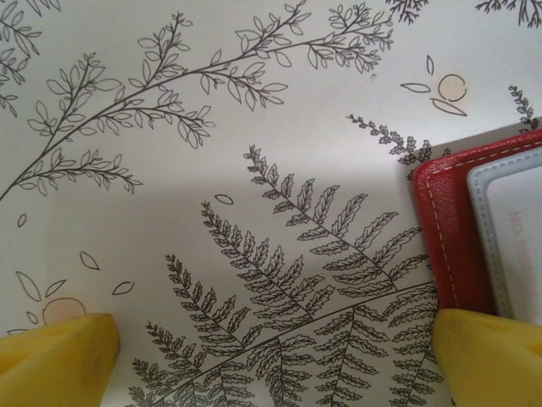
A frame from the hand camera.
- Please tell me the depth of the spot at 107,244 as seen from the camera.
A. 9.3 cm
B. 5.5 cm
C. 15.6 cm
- A.
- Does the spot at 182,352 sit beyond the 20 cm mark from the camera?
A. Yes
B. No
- B.
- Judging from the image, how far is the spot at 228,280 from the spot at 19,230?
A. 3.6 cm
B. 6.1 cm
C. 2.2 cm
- B.
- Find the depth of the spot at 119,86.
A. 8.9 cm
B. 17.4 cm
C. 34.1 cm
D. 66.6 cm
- A.
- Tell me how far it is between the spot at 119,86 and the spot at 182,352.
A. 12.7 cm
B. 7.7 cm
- B.
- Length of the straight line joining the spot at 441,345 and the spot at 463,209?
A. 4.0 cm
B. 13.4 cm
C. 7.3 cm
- A.
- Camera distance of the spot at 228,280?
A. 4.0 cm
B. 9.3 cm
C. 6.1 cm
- B.
